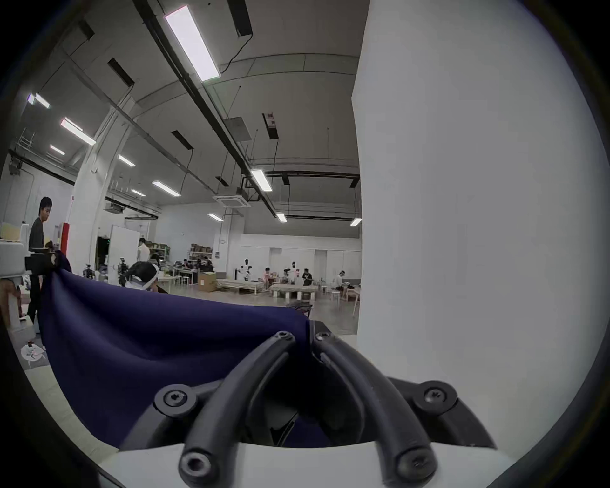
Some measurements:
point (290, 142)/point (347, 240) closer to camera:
Point (290, 142)
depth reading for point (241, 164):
12.8 feet
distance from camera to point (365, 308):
3.6 feet
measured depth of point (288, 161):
20.9 feet
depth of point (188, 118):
12.4 feet
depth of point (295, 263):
29.5 feet
